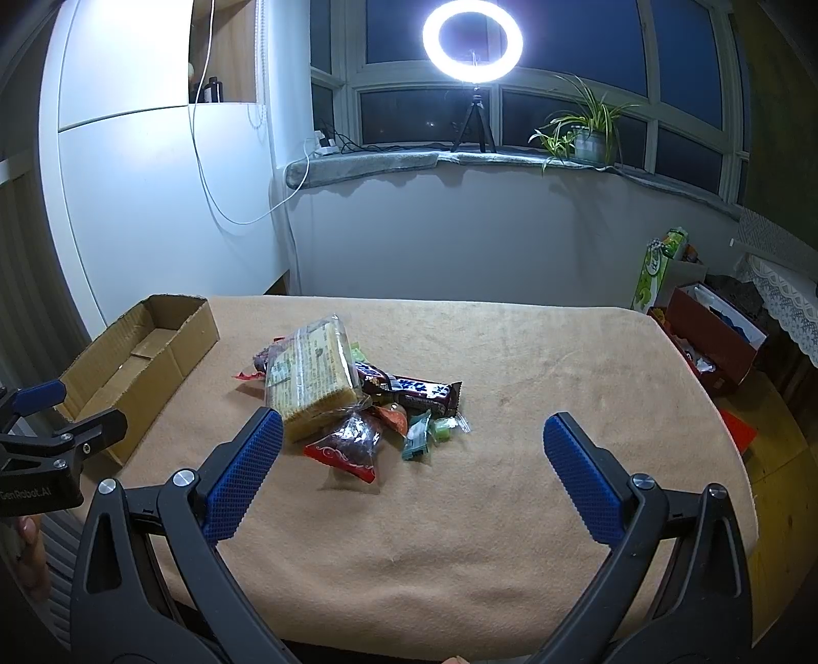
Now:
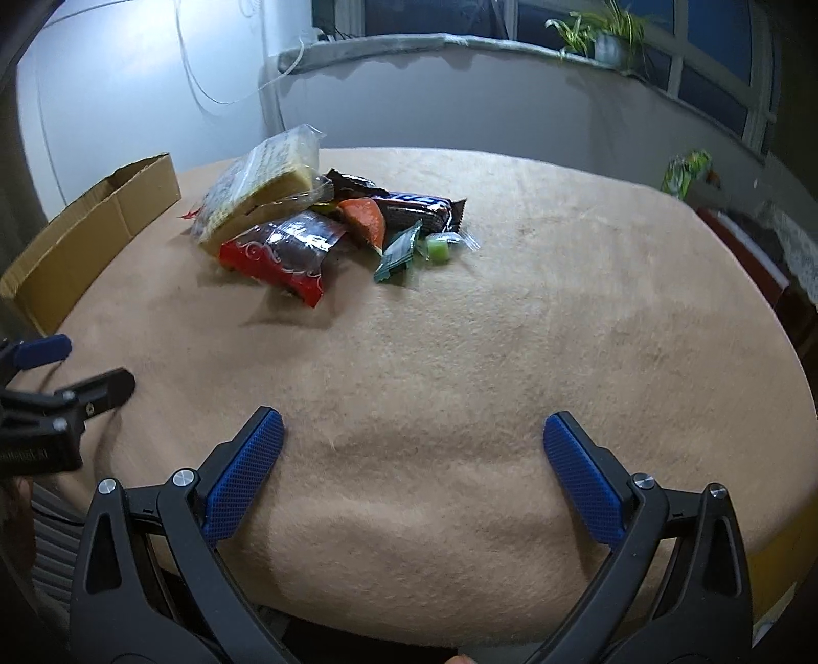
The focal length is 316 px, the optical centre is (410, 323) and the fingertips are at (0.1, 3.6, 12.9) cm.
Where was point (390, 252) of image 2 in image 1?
[411, 436]
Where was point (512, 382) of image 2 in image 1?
[486, 521]
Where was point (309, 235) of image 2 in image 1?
[362, 440]
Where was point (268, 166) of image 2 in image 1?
[320, 375]
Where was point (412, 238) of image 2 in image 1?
[426, 428]
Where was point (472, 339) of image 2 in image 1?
[464, 497]
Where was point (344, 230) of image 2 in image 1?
[379, 425]
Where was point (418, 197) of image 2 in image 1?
[427, 384]
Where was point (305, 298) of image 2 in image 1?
[364, 479]
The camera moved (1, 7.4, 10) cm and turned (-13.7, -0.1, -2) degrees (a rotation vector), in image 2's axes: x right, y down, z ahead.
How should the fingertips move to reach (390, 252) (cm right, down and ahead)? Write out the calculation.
Same point in image 1: (411, 436)
Lens distortion: too large to triangulate
Depth by eye: about 17.3 cm
Right of the camera = (x - centre x) * depth / focal length = (390 - 410) * 17.3 / 316 = -1.1 cm
Down from the camera = (y - centre y) * depth / focal length = (252 - 323) * 17.3 / 316 = -3.9 cm
From the fingertips = (right, down, depth) - fingertips = (-1.1, -3.9, 17.3) - (0.1, 3.6, 12.9) = (-1.2, -7.5, 4.4) cm
Is that point where the fingertips would close? no
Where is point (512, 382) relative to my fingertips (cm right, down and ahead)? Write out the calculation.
Same point in image 1: (486, 521)
Lens distortion: too large to triangulate
Depth by eye: about 12.4 cm
Right of the camera: about 4.2 cm
Down from the camera: about 2.4 cm
From the fingertips = (right, down, depth) - fingertips = (4.2, 2.4, 12.4) - (0.1, 3.6, 12.9) = (4.1, -1.2, -0.5) cm
Is that point where the fingertips would close? maybe
